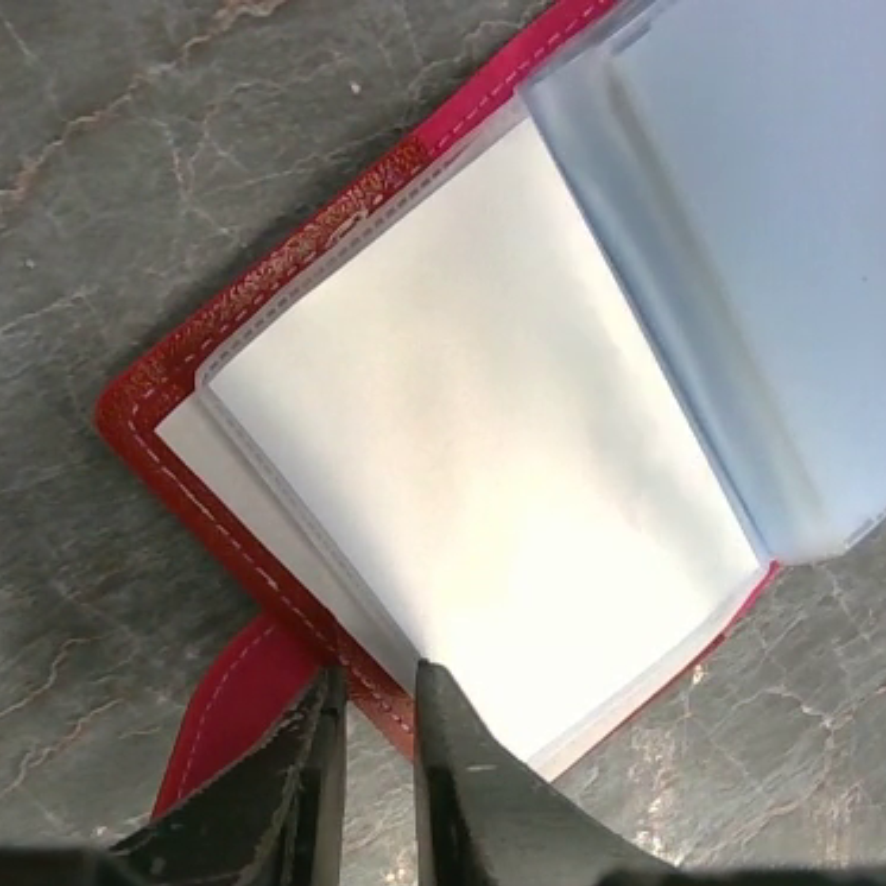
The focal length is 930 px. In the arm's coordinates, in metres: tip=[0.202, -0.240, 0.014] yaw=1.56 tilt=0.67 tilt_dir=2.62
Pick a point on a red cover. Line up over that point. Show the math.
Red cover: at (150, 390)
Going straight down, the gripper lands at: (375, 694)
Gap right in the picture: about -0.032 m
Gap up in the picture: about 0.050 m
Picture right, in the arm's axes = (cos(yaw), sin(yaw)) = (cos(1.56), sin(1.56)) = (0.011, 1.000)
Picture up, in the arm's axes = (-sin(yaw), cos(yaw)) = (-1.000, 0.011)
Move = gap right * picture right + gap up * picture up = -0.032 * (0.011, 1.000) + 0.050 * (-1.000, 0.011) = (-0.050, -0.031) m
New position = tip + move = (0.202, -0.240) + (-0.050, -0.031) = (0.152, -0.271) m
Length of the move = sqrt((-0.050)^2 + (-0.031)^2) = 0.059 m
Lined up to begin with (within 0.02 m)? 0.059 >= 0.02, so no
